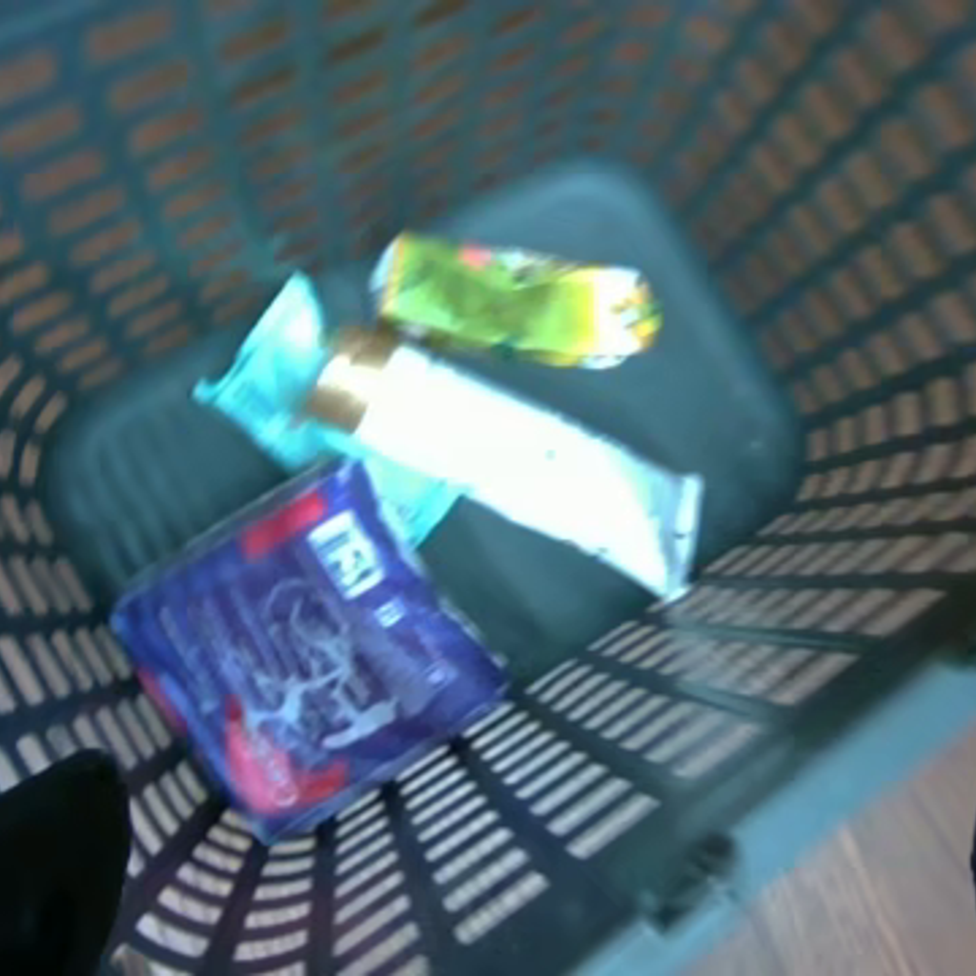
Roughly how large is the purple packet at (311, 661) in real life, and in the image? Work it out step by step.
Actual size ≈ 12.8 cm
Edges: (219, 526), (390, 777)
Size in pixels = √((390 - 219)² + (777 - 526)²) = 304 px
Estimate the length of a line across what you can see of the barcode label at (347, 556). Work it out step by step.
Actual size ≈ 3.3 cm
Edges: (328, 521), (367, 590)
Size in pixels = √((367 - 328)² + (590 - 521)²) = 79 px
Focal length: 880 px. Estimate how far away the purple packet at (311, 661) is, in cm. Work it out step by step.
Distance = focal length × actual size / size in pixels = 880 × 12.8 / 304 = 37.1 cm
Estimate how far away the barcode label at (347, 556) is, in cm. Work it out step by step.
Distance = focal length × actual size / size in pixels = 880 × 3.3 / 79 = 36.8 cm
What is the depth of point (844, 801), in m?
0.210
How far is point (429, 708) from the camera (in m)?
0.367
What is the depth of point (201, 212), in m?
0.330
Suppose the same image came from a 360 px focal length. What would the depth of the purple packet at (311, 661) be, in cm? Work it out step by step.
Distance = focal length × actual size / size in pixels = 360 × 12.8 / 304 = 15.2 cm
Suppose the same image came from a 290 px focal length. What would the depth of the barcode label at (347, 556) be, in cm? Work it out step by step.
Distance = focal length × actual size / size in pixels = 290 × 3.3 / 79 = 12.1 cm
